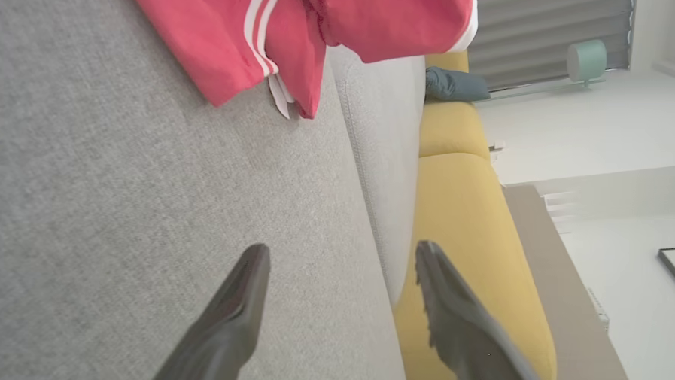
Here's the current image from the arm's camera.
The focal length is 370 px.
Find the depth of the garment at (310, 2).

roughly 22.3 cm

camera to the point at (191, 177) distance pls

roughly 16.2 cm

Which one is more in the foreground, the point at (619, 264) or the point at (247, 232)?

the point at (247, 232)

What is the true 3D distance from the point at (247, 232) to the garment at (310, 2)?

roughly 13.8 cm

Does the camera see the point at (518, 204) from a shorter distance than the point at (68, 346)? Answer yes or no.

no

Estimate the distance between the camera and the point at (157, 236).

roughly 14.2 cm

How much distance separates the camera from the point at (462, 141)?

roughly 178.6 cm

